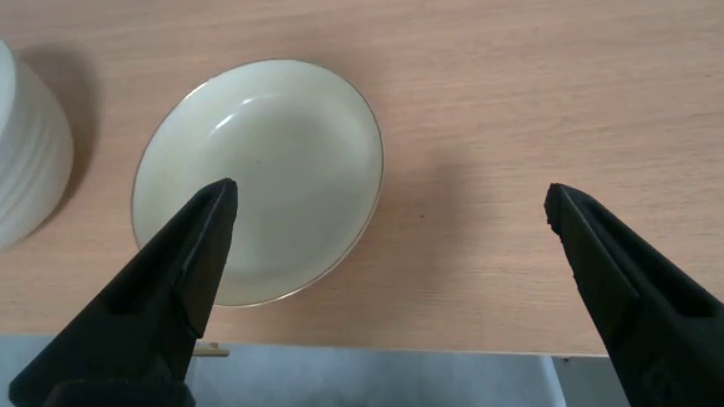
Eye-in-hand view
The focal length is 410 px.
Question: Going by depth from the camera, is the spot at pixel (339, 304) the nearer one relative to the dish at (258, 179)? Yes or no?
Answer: yes

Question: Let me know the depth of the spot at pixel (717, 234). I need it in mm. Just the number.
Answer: 202

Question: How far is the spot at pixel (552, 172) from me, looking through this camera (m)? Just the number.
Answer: 0.232

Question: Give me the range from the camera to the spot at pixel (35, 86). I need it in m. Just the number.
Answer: 0.256

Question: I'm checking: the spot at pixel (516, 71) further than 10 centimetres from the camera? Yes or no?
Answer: yes

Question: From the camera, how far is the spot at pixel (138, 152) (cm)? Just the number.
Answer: 30.0

